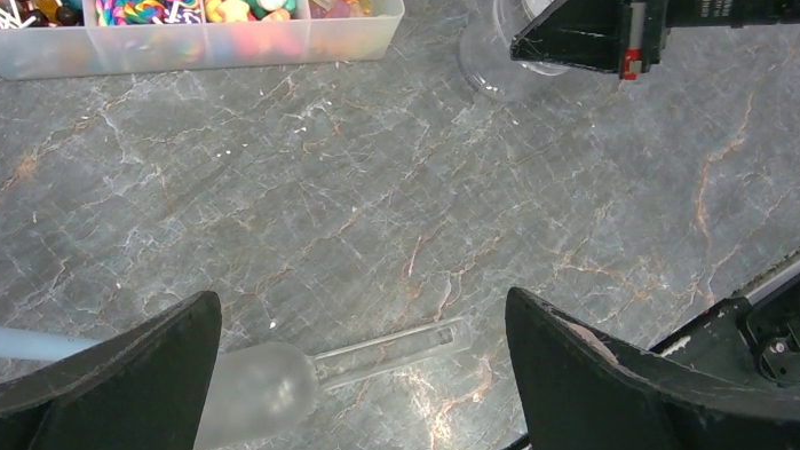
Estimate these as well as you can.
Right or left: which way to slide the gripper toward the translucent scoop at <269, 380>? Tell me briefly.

Left, judging by the image.

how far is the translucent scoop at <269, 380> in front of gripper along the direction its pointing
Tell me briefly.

That'd be 5.2 cm.

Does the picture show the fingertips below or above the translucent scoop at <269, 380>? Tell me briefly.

The fingertips appear above the translucent scoop at <269, 380> in the picture.

